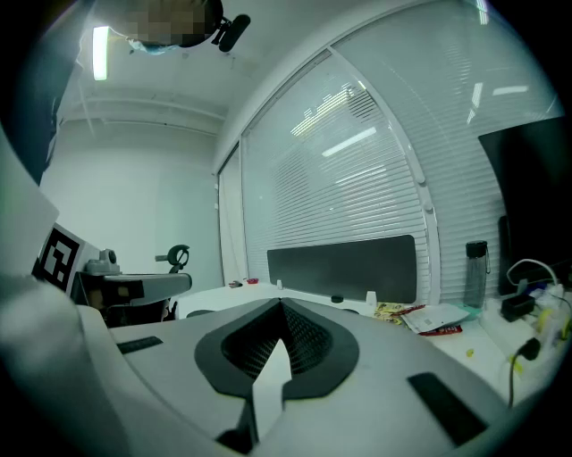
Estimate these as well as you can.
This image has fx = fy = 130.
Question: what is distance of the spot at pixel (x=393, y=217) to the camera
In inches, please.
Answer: 16.5in

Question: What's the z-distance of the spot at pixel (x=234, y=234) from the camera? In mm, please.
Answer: 1830mm

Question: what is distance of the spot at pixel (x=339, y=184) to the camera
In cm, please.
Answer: 58.9cm

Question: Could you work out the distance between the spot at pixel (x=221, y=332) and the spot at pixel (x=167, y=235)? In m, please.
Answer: 2.053m

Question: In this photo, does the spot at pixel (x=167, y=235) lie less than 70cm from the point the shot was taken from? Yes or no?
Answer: no

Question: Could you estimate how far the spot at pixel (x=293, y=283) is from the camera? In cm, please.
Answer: 74.3cm

